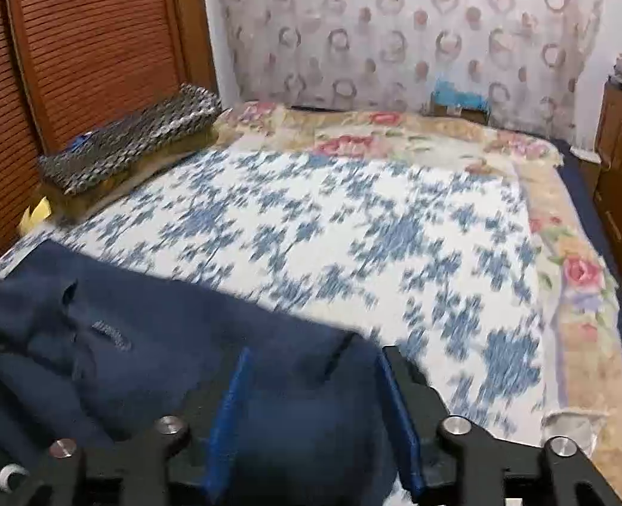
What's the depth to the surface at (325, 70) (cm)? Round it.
Its depth is about 204 centimeters.
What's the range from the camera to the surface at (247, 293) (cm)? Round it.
32 centimeters.
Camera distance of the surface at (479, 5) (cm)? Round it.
147 centimeters from the camera.
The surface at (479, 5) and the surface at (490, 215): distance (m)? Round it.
Somewhere around 1.81 meters.
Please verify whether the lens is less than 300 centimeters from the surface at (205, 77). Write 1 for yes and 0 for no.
1
